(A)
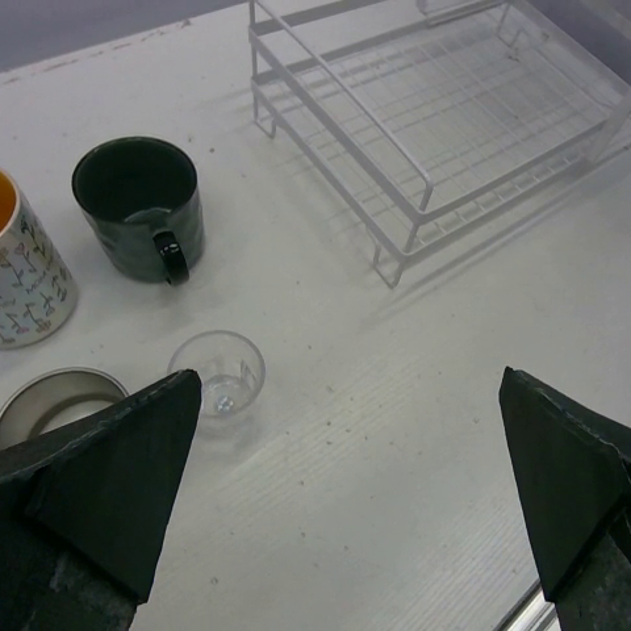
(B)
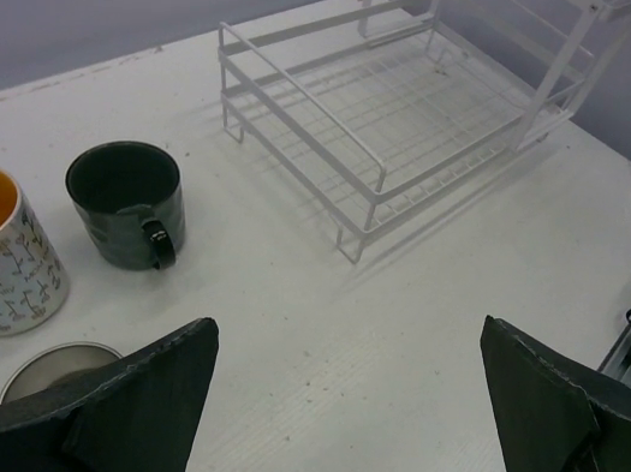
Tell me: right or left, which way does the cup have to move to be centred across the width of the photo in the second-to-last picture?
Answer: Right.
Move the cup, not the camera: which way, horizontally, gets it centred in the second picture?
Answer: Right.
